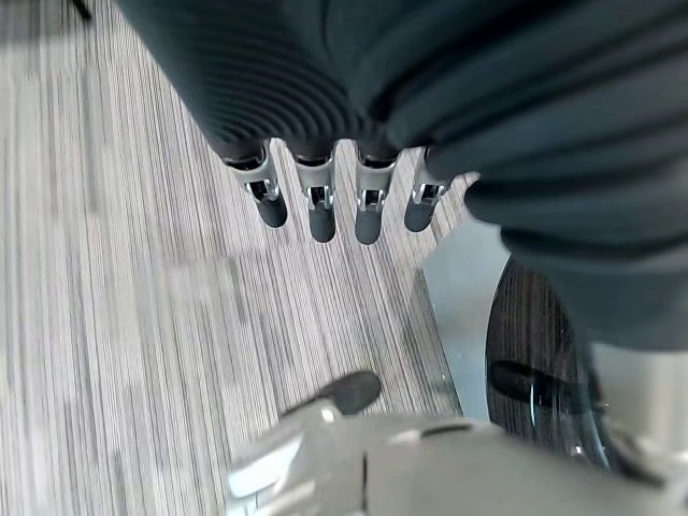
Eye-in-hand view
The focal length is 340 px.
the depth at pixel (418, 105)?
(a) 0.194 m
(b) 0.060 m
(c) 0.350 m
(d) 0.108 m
b
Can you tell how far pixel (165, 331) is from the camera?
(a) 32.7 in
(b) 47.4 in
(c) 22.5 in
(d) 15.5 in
c
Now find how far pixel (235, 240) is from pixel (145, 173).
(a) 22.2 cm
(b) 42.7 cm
a
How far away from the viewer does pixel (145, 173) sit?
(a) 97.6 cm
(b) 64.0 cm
b
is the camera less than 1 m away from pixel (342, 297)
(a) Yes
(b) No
a
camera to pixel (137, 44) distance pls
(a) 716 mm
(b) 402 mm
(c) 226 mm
a
